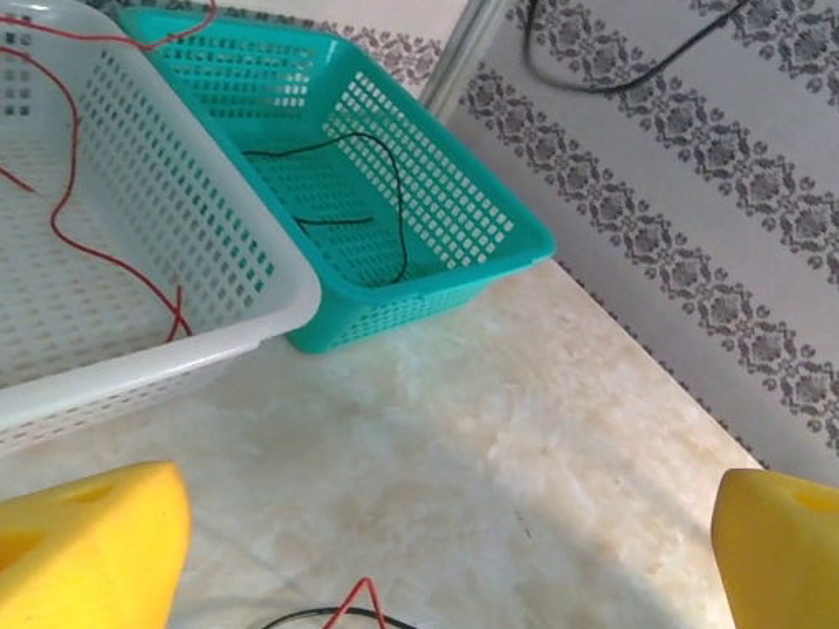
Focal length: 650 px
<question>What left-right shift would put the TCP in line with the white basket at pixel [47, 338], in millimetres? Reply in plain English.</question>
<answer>244 mm left to line up with the white basket.</answer>
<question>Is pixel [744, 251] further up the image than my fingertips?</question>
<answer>Yes.</answer>
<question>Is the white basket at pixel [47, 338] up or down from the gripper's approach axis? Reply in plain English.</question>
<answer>For pointing at the white basket at pixel [47, 338], the required vertical shift in the gripper's frame is down.</answer>
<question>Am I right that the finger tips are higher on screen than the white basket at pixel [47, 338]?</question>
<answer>No.</answer>
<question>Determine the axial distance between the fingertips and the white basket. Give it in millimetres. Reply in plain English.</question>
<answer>The white basket is 259 mm ahead.</answer>
